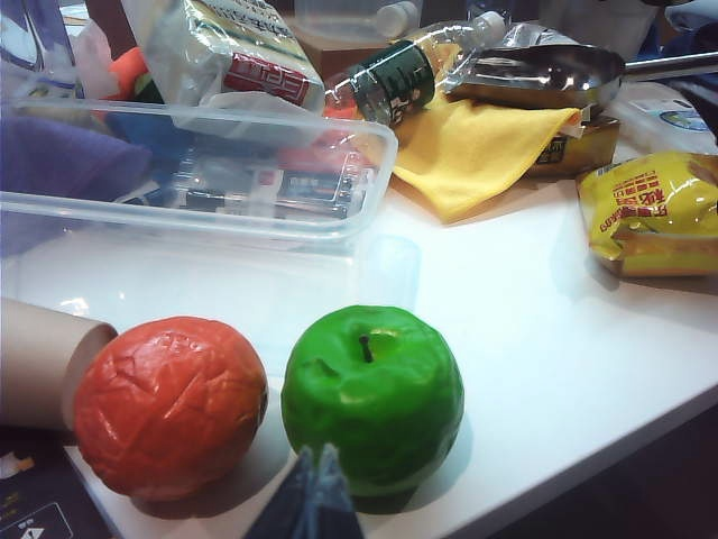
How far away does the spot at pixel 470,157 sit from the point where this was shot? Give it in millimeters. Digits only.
466

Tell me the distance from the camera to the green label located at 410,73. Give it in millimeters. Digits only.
457

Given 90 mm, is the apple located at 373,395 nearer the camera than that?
No

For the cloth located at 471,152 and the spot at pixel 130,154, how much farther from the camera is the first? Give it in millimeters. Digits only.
80

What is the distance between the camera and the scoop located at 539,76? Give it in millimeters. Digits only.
509

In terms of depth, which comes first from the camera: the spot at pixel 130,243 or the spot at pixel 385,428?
spot at pixel 385,428

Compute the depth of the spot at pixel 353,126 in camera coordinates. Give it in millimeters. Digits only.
355

